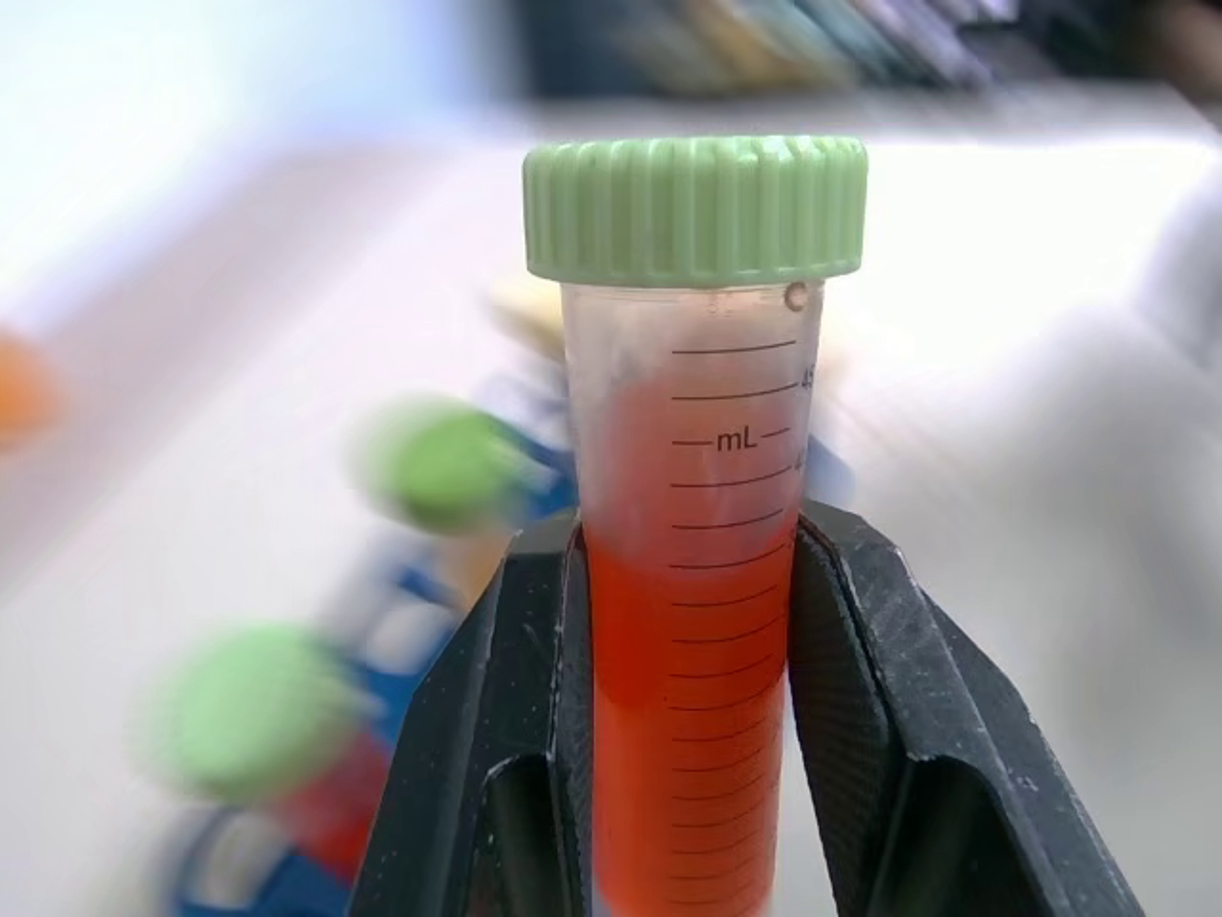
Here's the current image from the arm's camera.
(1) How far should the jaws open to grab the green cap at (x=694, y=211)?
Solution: 1.2 cm
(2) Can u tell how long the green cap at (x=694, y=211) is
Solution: 3.1 cm
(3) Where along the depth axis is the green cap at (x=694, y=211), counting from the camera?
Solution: 6.3 cm
